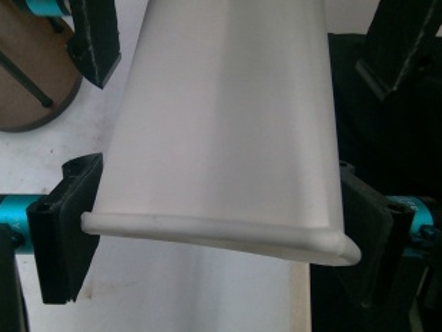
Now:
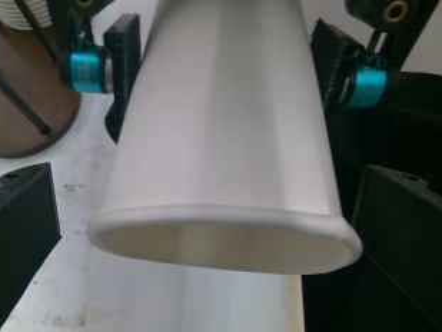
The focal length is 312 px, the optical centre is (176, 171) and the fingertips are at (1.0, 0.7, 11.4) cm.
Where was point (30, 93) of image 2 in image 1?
[31, 64]
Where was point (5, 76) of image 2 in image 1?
[3, 47]
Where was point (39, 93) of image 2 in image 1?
[40, 64]
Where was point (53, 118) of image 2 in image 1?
[55, 90]
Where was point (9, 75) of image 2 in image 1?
[8, 44]
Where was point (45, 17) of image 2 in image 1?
out of view
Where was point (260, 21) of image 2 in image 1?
out of view
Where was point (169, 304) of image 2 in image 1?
[173, 279]
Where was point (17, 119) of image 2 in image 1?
[19, 91]
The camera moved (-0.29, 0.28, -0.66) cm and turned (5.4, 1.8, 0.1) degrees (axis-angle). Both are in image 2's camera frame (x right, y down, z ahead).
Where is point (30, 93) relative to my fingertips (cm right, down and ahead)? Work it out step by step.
In image 1: (31, 64)
Lens distortion: small
Without the rotation = (31, 64) rotated by (-5.4, -1.8, -0.1) degrees = (23, 95)
Parallax in x = 23 - 30 = -7 px, too small to triangulate
Depth ≈ 25.8 cm
Right of the camera = (x - centre x) × depth / focal length = (30 - 176) × 25.8 / 312 = -12.1 cm
Down from the camera = (y - centre y) × depth / focal length = (93 - 171) × 25.8 / 312 = -6.5 cm
Offset = (right, down, depth) - fingertips = (-12.1, -6.5, 25.8) - (1.0, 0.7, 11.4) = (-13.1, -7.2, 14.4) cm
Between the fingers? no
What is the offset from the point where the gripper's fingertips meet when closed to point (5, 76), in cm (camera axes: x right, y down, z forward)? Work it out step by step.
In image 1: (3, 47)
Lens distortion: small
Without the rotation = (3, 47) rotated by (-5.4, -1.8, -0.1) degrees = (-4, 78)
Parallax in x = -4 - 5 = -9 px, too small to triangulate
Depth ≈ 26.3 cm
Right of the camera ≈ -14.6 cm
Down from the camera ≈ -8.1 cm
Offset = (right, down, depth) - fingertips = (-14.6, -8.1, 26.3) - (1.0, 0.7, 11.4) = (-15.6, -8.8, 14.9) cm
Between the fingers? no
